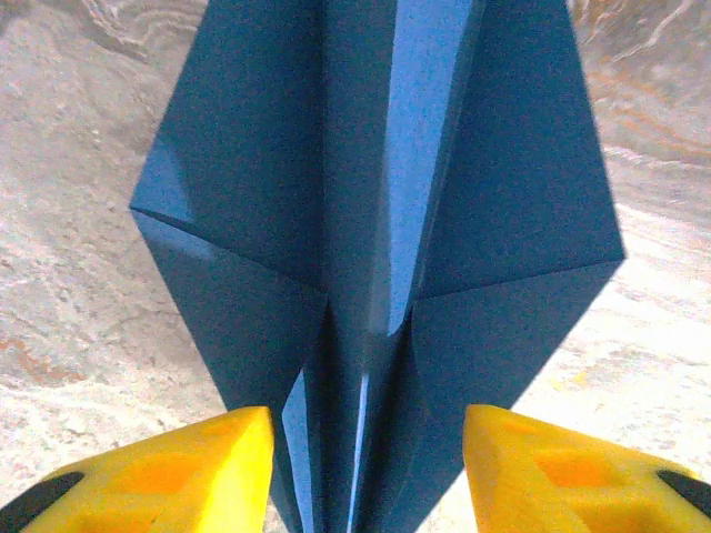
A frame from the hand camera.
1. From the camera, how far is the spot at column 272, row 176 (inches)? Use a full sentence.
The spot at column 272, row 176 appears at a camera distance of 4.1in.
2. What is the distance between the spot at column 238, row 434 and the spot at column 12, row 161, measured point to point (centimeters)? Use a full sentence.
The Euclidean distance from the spot at column 238, row 434 to the spot at column 12, row 161 measures 9.9cm.
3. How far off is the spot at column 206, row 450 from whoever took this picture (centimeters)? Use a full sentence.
The distance between the lens and the spot at column 206, row 450 is 7.2cm.
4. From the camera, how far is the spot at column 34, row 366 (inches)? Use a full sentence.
Along the camera's viewing axis, the spot at column 34, row 366 is 4.7in out.
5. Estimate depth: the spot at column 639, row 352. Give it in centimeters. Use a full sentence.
The spot at column 639, row 352 has a depth from the camera of 13.3cm.
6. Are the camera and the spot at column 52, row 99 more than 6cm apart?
yes
